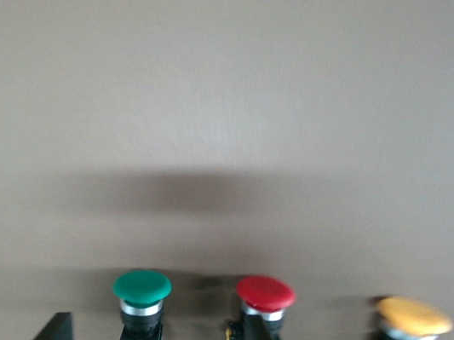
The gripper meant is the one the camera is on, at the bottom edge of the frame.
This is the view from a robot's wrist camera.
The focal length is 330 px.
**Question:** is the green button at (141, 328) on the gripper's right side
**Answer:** no

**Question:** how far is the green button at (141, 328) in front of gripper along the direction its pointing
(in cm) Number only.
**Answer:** 5.4

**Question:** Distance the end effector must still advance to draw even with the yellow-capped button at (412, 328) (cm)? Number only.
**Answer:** 4.9

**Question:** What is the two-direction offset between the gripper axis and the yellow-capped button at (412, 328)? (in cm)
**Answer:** right by 16.4; down by 2.8

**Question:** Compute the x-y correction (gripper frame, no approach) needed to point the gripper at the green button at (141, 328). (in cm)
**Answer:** left by 1.7; down by 2.9

